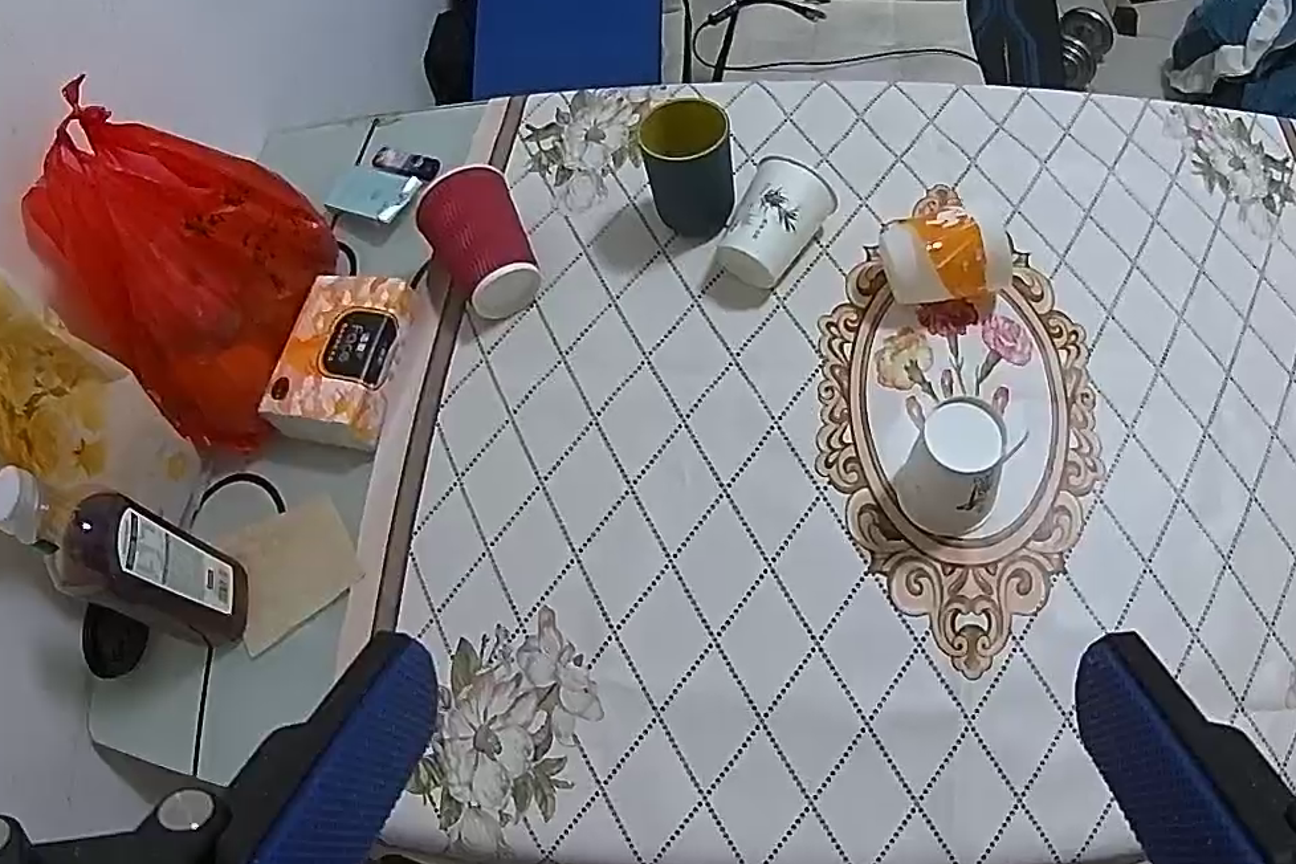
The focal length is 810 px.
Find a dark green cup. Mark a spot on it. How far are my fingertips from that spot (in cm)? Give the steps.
Where the fingertips would meet: at (750, 611), depth ≈ 13.1 cm
Dark green cup: at (688, 163), depth ≈ 59.6 cm
Forward = object depth - fingertip depth = 59.6 - 13.1 = 46.5 cm
Right of the fingertips ≈ -4.8 cm
Down from the fingertips ≈ -21.4 cm
Total distance = sqrt(forward^2 + right^2 + down^2) = sqrt(46.5^2 + (-4.8)^2 + (-21.4)^2) = 51.4 cm
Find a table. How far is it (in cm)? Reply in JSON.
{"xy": [692, 749], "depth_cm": 49.4}
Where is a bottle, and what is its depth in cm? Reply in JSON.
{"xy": [149, 563], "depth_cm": 43.4}
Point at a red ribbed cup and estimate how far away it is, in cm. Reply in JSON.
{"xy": [476, 240], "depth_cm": 61.2}
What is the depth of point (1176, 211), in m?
0.675
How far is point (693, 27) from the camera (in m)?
1.332
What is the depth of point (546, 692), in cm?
51.6
